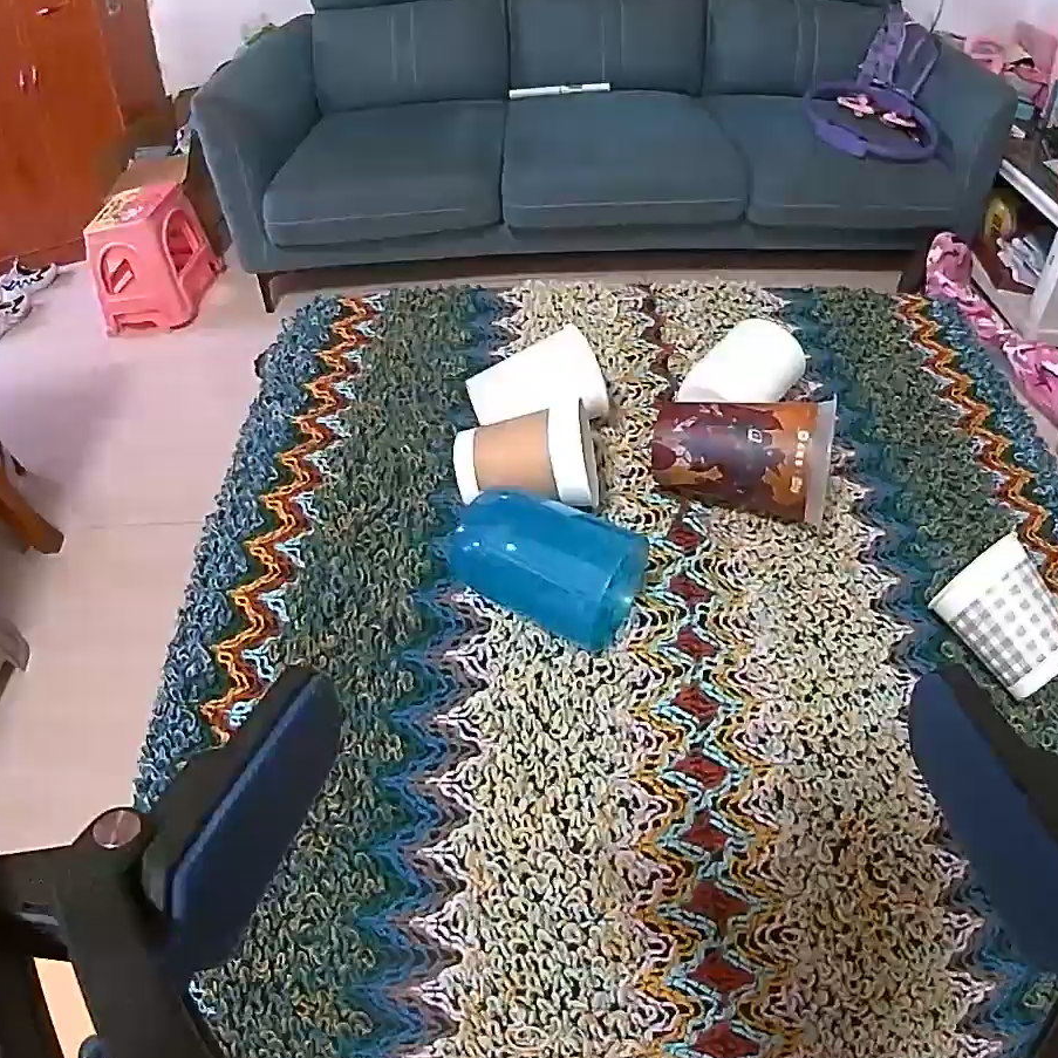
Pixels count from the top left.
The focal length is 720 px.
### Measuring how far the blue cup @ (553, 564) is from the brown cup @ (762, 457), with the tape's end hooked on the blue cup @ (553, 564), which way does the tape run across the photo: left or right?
Right.

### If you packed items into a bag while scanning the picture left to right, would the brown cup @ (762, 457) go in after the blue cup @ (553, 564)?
Yes.

